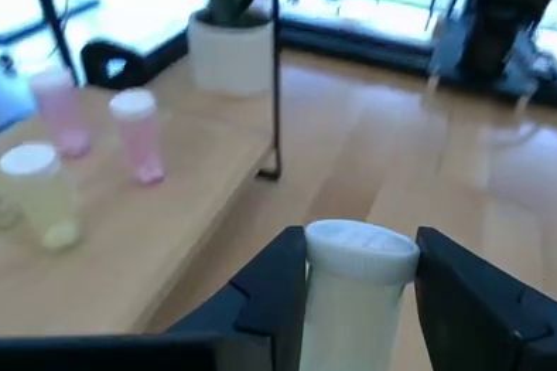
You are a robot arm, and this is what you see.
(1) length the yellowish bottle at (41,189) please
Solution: I'd guess 6.3 centimetres.
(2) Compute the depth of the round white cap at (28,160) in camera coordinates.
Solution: I'd say 23.6 centimetres.
